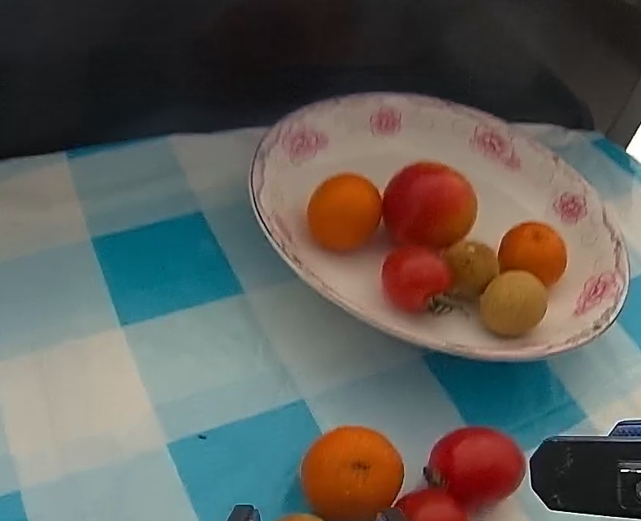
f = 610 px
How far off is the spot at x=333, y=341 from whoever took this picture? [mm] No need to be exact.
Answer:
251 mm.
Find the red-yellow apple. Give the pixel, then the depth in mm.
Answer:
x=431, y=203, 264 mm
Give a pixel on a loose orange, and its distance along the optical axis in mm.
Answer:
x=353, y=475, 182 mm
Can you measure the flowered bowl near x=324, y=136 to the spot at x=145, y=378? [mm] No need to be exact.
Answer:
161 mm.
